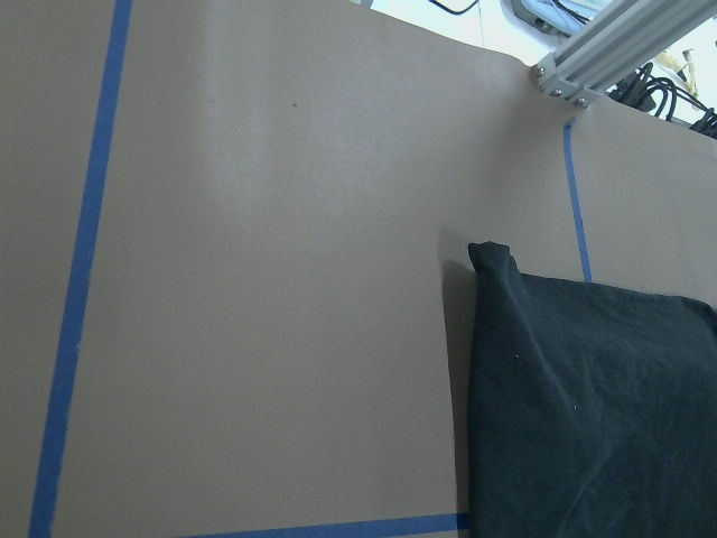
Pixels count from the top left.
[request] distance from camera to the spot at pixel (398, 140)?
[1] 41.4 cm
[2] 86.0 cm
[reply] 1
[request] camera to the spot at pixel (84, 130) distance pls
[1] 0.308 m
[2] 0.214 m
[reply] 1
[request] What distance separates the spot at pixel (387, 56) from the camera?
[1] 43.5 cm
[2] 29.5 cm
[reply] 1
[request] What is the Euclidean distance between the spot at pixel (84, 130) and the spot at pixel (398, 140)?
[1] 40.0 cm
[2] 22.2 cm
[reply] 2
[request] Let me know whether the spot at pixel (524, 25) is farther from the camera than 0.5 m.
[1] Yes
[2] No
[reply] 1
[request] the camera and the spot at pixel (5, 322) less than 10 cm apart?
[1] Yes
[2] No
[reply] 2
